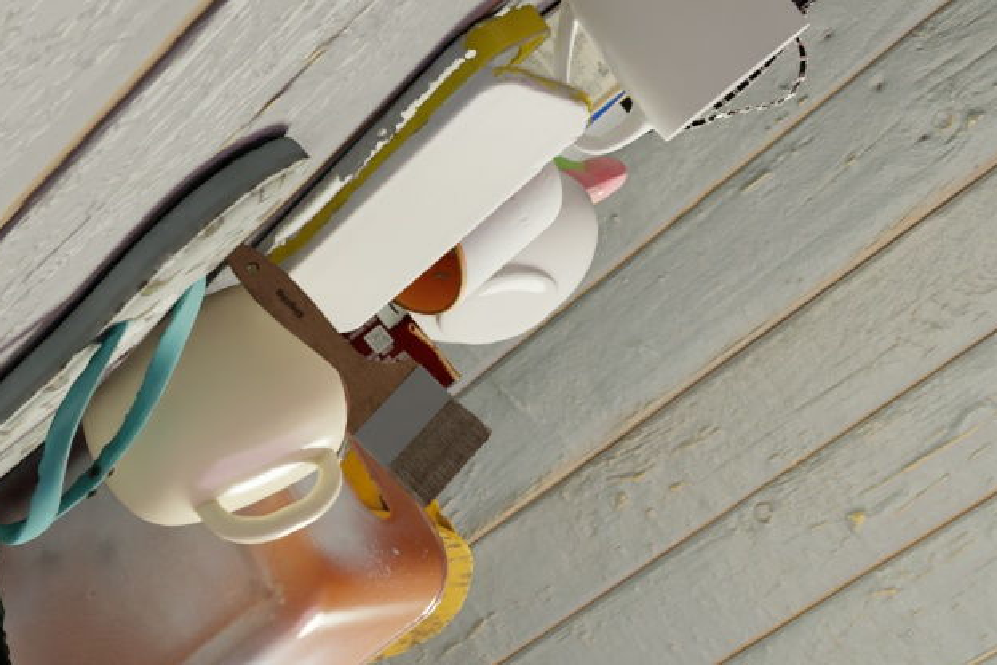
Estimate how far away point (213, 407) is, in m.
0.626
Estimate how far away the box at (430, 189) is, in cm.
68.0
